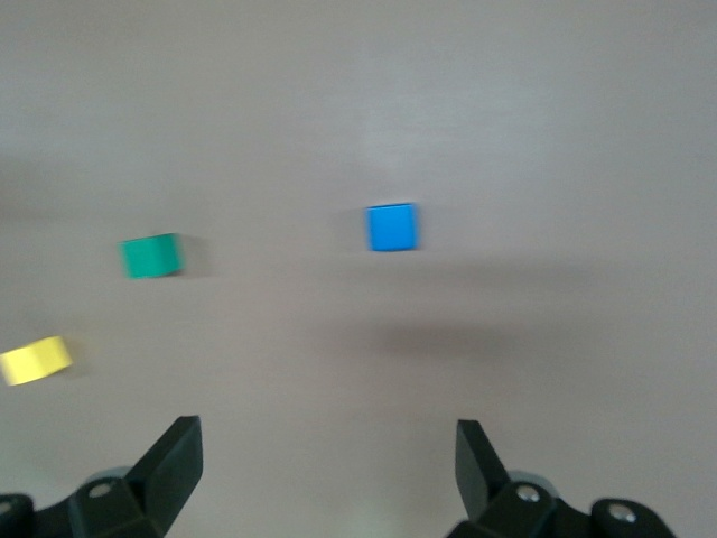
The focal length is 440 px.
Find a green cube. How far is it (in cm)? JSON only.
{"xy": [152, 257], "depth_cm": 54.3}
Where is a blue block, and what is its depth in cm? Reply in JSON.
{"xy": [392, 224], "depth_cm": 48.2}
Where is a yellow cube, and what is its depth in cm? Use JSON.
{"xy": [43, 358], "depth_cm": 62.6}
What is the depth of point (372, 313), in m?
0.554
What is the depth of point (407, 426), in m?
0.575
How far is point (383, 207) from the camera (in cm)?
48.2
